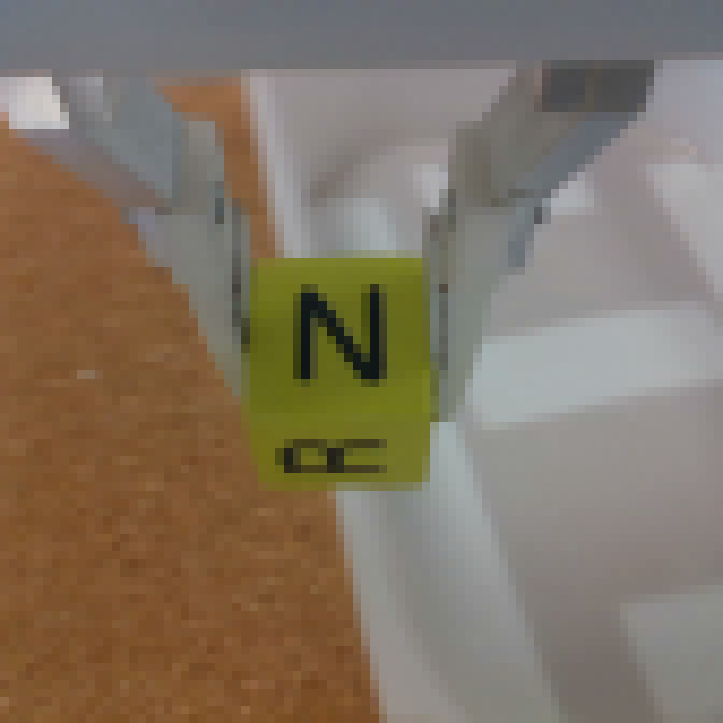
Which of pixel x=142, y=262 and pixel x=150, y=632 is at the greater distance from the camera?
pixel x=142, y=262
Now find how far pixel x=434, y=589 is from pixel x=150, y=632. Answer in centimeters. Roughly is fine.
12
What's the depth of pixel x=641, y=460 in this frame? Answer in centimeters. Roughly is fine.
41
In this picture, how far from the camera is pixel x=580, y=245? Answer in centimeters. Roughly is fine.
49
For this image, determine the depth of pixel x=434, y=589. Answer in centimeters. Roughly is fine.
36
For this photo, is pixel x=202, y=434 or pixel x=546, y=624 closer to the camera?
pixel x=546, y=624
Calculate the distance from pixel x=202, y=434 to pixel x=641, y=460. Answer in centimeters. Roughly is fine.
20
